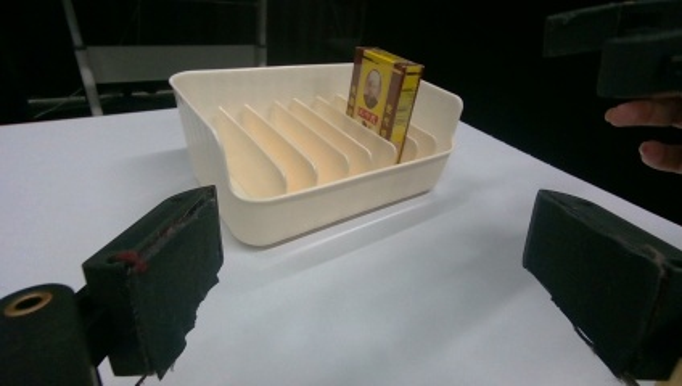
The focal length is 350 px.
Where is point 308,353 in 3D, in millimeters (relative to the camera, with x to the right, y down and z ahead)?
(-19, 91, 198)

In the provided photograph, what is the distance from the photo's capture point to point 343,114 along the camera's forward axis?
33.1 cm

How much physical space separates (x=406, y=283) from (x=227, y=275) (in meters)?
0.125

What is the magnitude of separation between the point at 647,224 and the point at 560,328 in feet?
0.732

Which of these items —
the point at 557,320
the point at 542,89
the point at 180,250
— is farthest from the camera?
the point at 542,89

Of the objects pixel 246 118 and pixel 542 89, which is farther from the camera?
pixel 542 89

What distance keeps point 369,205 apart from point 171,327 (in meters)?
0.239

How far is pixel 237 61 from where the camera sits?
1773 millimetres

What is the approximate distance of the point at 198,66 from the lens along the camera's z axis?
1.686 m

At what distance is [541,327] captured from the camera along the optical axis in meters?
0.235

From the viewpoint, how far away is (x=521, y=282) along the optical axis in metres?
0.269

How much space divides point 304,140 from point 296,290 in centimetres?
12.9

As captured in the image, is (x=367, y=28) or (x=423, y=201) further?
(x=367, y=28)

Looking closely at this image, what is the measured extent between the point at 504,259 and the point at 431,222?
67mm

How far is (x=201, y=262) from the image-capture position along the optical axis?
0.083 m

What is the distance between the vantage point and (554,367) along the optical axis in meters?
0.211

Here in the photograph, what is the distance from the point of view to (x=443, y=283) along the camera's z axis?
25.7 centimetres

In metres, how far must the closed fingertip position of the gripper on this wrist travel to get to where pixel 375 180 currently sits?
0.170

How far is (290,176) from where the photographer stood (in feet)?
0.896

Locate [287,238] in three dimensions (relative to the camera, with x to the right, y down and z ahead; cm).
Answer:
(-4.1, 3.4, 26.5)

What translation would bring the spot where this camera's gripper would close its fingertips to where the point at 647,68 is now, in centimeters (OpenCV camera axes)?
(11.2, -5.7, 2.4)

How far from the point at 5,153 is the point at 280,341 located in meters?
0.319

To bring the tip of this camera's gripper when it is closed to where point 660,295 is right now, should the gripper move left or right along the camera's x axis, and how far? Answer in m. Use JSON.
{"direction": "right", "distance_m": 0.043}

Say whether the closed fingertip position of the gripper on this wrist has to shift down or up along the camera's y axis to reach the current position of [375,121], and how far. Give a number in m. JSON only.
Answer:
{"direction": "up", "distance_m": 0.070}

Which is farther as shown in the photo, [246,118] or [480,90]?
[480,90]

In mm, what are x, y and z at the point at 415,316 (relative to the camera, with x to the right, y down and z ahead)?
(49, 81, 229)

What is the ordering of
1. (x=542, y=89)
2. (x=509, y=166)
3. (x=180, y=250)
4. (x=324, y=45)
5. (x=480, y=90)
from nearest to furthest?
(x=180, y=250)
(x=509, y=166)
(x=542, y=89)
(x=480, y=90)
(x=324, y=45)
